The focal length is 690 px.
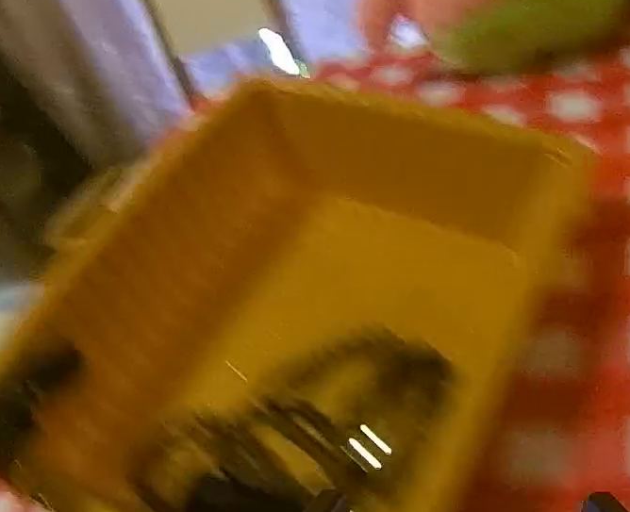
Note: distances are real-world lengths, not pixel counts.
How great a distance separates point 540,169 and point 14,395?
0.893 feet

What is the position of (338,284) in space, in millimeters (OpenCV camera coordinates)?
(13, 15, 385)

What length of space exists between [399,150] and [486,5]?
162mm

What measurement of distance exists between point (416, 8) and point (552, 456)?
1.198ft

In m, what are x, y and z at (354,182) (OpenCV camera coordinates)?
(0.022, -0.043, 0.413)

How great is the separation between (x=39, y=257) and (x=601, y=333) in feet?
6.946

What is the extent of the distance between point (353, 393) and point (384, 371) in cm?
1.8

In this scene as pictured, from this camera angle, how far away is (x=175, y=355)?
14.51 inches

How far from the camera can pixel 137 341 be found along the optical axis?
36.0cm

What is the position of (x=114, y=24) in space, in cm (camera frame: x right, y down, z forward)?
(-57.1, -63.6, 183.2)

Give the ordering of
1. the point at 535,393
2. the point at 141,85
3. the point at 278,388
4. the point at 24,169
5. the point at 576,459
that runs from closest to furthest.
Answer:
the point at 576,459 → the point at 535,393 → the point at 278,388 → the point at 141,85 → the point at 24,169

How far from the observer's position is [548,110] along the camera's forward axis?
0.465 metres

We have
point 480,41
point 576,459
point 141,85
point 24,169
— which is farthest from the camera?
point 24,169

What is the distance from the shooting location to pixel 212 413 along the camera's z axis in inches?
13.41

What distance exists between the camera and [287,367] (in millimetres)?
350

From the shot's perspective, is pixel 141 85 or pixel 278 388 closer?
pixel 278 388

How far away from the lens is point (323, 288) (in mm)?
385

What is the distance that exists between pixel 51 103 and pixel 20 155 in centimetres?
20.9

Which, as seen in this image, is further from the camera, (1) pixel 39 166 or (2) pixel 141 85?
(1) pixel 39 166

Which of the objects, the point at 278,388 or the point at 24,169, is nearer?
the point at 278,388

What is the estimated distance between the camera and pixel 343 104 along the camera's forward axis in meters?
0.390

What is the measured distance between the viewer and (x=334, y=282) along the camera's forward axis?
0.387 m

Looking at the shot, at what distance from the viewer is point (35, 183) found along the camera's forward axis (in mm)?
2289
